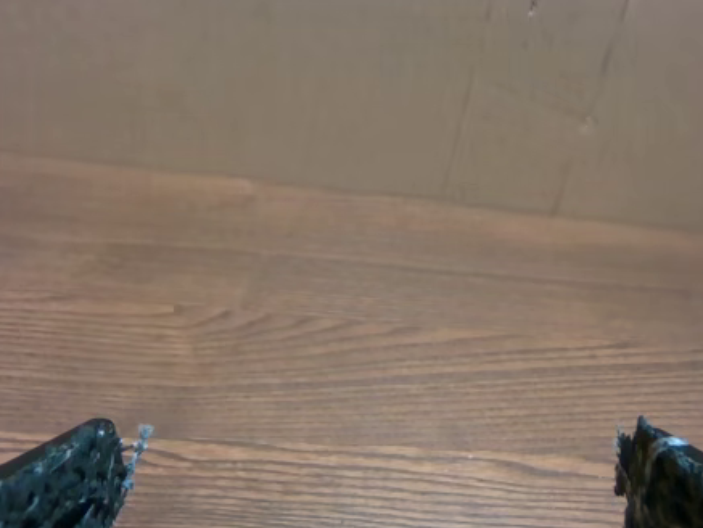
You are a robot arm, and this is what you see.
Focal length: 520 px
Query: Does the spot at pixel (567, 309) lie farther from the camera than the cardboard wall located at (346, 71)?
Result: no
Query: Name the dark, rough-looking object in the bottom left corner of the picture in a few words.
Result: a gripper finger
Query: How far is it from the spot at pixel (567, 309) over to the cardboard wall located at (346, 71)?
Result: Estimated: 33.3 cm.
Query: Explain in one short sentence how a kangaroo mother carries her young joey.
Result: A kangaroo mother carries her young joey in a pouch on her belly.
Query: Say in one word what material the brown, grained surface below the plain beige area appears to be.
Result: wood
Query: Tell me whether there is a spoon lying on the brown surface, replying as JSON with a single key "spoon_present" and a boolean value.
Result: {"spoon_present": false}
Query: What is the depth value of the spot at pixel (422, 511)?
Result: It's about 27.2 cm away.
